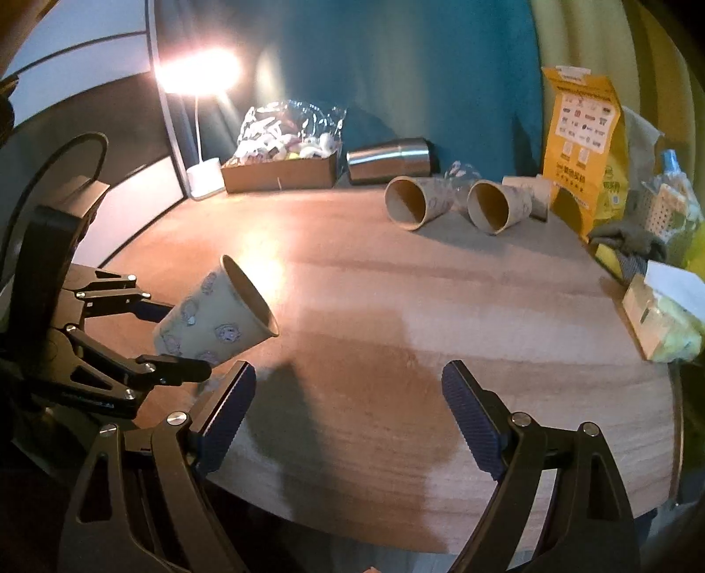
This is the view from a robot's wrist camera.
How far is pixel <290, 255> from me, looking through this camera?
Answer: 0.331 m, roughly.
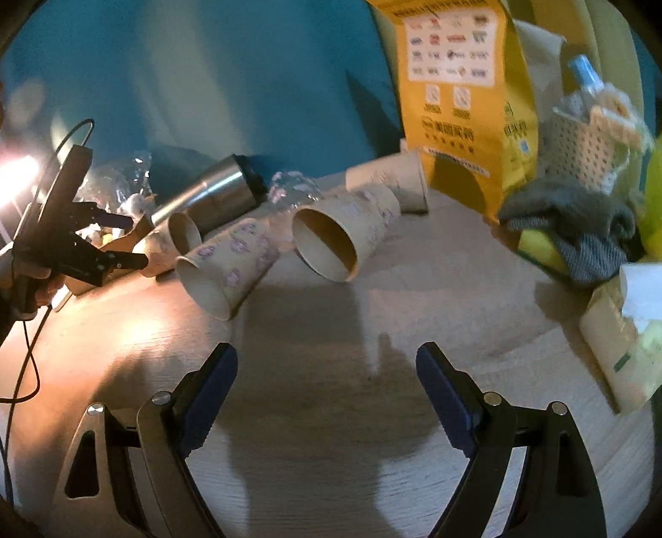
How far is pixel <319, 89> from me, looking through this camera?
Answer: 0.321 m, roughly.
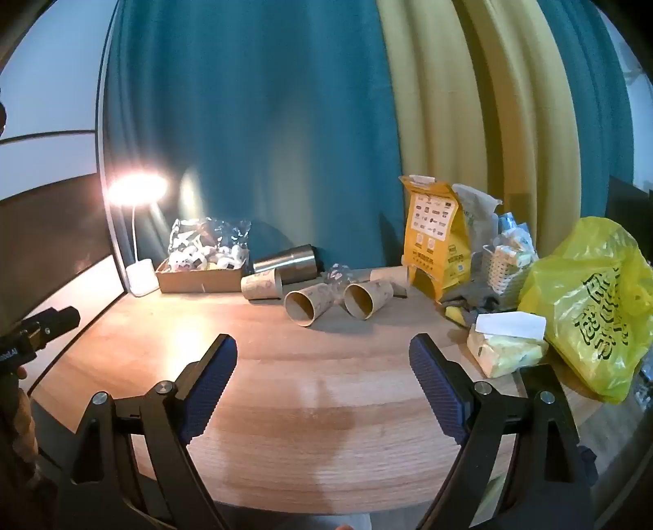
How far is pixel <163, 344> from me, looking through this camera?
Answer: 0.405 m, roughly.
